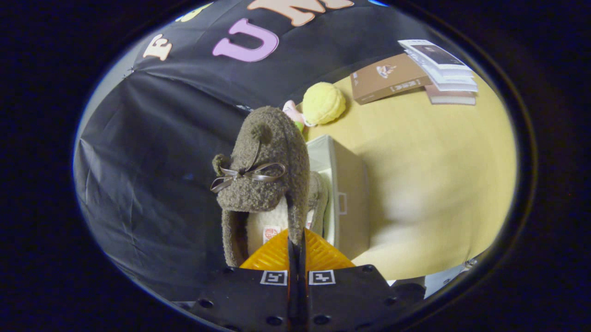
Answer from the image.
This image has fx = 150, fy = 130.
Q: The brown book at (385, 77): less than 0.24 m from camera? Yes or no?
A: no
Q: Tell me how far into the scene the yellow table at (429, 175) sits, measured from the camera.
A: about 0.245 m
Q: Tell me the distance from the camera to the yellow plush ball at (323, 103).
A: about 0.434 m
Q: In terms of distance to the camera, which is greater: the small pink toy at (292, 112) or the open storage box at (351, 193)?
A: the small pink toy
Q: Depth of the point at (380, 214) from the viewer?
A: about 0.305 m
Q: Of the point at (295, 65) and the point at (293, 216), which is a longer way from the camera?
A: the point at (295, 65)
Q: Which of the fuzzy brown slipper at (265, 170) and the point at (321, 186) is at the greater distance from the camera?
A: the point at (321, 186)
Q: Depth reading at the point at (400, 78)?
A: about 0.271 m
